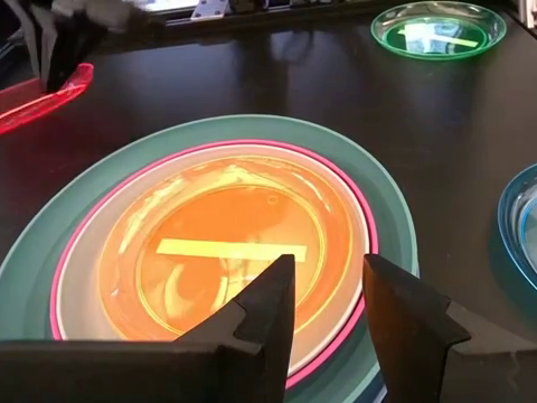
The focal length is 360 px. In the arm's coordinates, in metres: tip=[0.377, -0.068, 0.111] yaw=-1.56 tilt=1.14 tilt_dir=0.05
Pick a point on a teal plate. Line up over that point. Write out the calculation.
Teal plate: at (344, 381)
Where the gripper would land: (333, 381)
Error right in the picture ≈ 0.005 m
Error up in the picture ≈ -0.001 m
Picture right, in the arm's axes = (cos(yaw), sin(yaw)) = (cos(-1.56), sin(-1.56)) = (0.011, -1.000)
Picture up, in the arm's axes = (-sin(yaw), cos(yaw)) = (1.000, 0.011)
Move = error right × picture right + error up × picture up = 0.005 × (0.011, -1.000) + (-0.001) × (1.000, 0.011) = (-0.001, -0.005) m
Target = tip + move = (0.377, -0.068) + (-0.001, -0.005) = (0.376, -0.073) m
Distance to move = √((-0.001)² + (-0.005)²) = 0.005 m
Lined up to begin with (within 0.02 m)? 0.005 < 0.02, so yes
